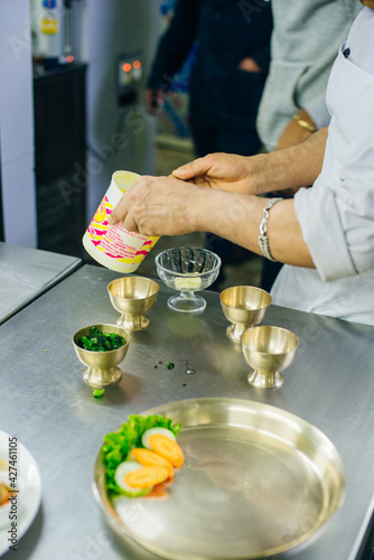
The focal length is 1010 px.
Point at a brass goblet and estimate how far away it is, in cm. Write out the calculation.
Position in the image: (268, 354)
Edges: (262, 388), (273, 327)
Size in the image = sqrt((273 - 262)**2 + (388 - 327)**2) = 62 px
Physical size ~ 7.1 cm
Depth = focal length * physical size / size in the image = 1010 * 7.1 / 62 = 115.7 cm
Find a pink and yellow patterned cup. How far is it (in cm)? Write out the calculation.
Position in the image: (115, 235)
Edges: (113, 174), (118, 271)
Size in the image = sqrt((118 - 113)**2 + (271 - 174)**2) = 97 px
Physical size ~ 11.8 cm
Depth = focal length * physical size / size in the image = 1010 * 11.8 / 97 = 122.9 cm
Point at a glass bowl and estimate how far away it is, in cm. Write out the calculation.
Position in the image: (187, 276)
Edges: (186, 311), (188, 248)
Size in the image = sqrt((188 - 186)**2 + (311 - 248)**2) = 63 px
Physical size ~ 8.4 cm
Depth = focal length * physical size / size in the image = 1010 * 8.4 / 63 = 134.7 cm
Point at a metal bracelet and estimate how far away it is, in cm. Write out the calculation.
Position in the image: (264, 230)
Edges: (264, 255), (270, 198)
Size in the image = sqrt((270 - 264)**2 + (255 - 198)**2) = 57 px
Physical size ~ 6.4 cm
Depth = focal length * physical size / size in the image = 1010 * 6.4 / 57 = 113.4 cm
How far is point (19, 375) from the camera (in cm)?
115.0
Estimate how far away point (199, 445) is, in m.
1.060
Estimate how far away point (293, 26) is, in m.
1.587
